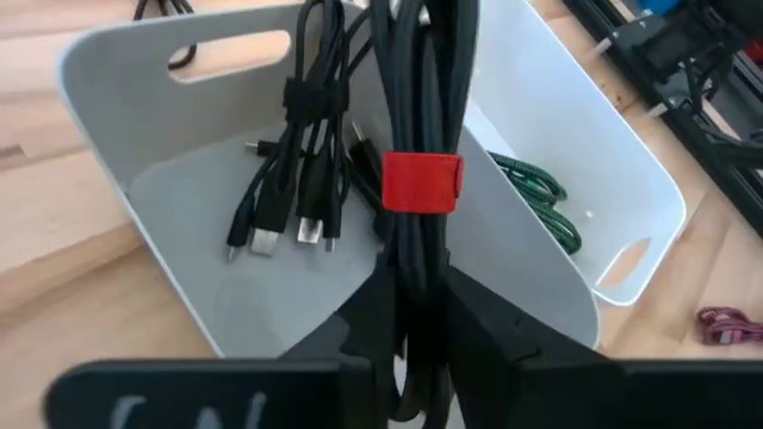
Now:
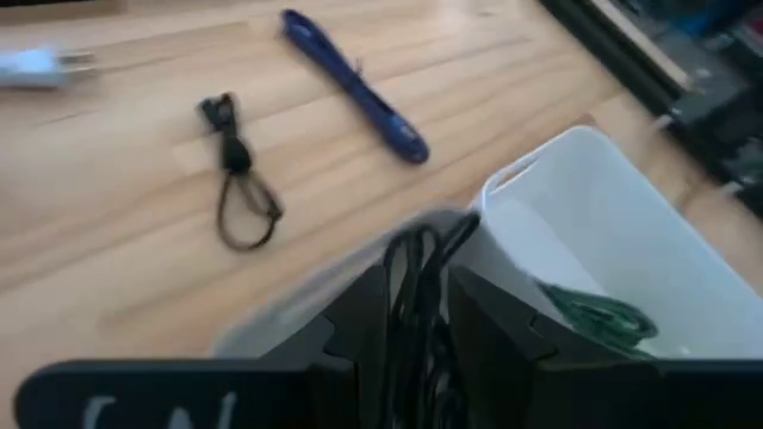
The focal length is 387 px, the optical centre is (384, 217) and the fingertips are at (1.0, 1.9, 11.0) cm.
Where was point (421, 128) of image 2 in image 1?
out of view
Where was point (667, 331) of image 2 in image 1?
[574, 196]
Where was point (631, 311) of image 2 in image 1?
[543, 175]
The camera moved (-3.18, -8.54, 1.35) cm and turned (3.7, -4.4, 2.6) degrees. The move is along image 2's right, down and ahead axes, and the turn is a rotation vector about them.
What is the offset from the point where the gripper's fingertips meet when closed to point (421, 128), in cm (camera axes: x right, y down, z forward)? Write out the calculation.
Same point in image 1: out of view, so can't triangulate
Estimated depth ≈ 31.9 cm
Right of the camera = (x − centre x) × depth / focal length = (421 − 384) × 31.9 / 387 = 3.0 cm
Down from the camera = (y − centre y) × depth / focal length = (128 − 217) × 31.9 / 387 = -7.3 cm
Offset = (right, down, depth) − fingertips = (3.0, -7.3, 31.9) − (1.0, 1.9, 11.0) = (2.0, -9.2, 20.9) cm
Is that point where the fingertips would close? no
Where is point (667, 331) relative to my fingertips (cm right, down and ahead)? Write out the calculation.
Same point in image 1: (574, 196)
Lens distortion: small
Without the rotation = (574, 196) rotated by (-3.7, 4.4, -2.6) degrees = (611, 211)
Parallax in y = 211 − 331 = -120 px
Pixels from centre = 211 − 217 = -6 px
Depth = (focal length × move down − pixels from centre × move ahead) / parallax = (387 × (-8.54) − (-6) × 1.35) / (-120) = (-3304.98 − (-8.1)) / (-120) = -3296.88 / (-120) = 27.5 cm
Right of the camera ≈ 20.4 cm
Down from the camera ≈ 8.2 cm
Offset = (right, down, depth) − fingertips = (20.4, 8.2, 27.5) − (1.0, 1.9, 11.0) = (19.4, 6.3, 16.5) cm
Is that point where the fingertips would close? no
